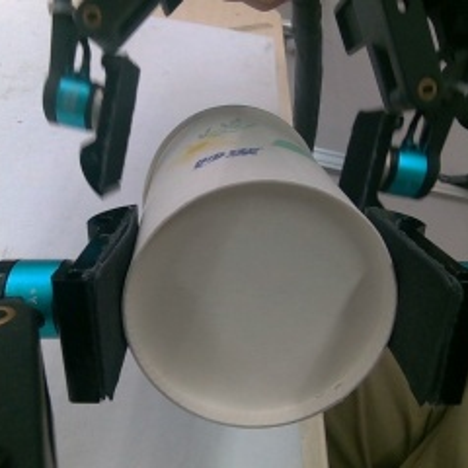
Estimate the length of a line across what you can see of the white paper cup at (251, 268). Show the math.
True size ≈ 5.2 cm
Edges: (139, 360), (342, 195)
Size in the image = √((342 - 139)² + (360 - 195)²) = 262 px
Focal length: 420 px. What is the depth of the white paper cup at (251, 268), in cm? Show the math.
Distance = focal length · true size / size in the image = 420 · 5.2 / 262 = 8.3 cm
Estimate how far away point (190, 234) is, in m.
0.08
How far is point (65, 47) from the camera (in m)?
0.12
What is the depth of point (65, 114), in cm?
12.2
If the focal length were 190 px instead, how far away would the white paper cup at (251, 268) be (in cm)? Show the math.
Distance = focal length · true size / size in the image = 190 · 5.2 / 262 = 3.8 cm
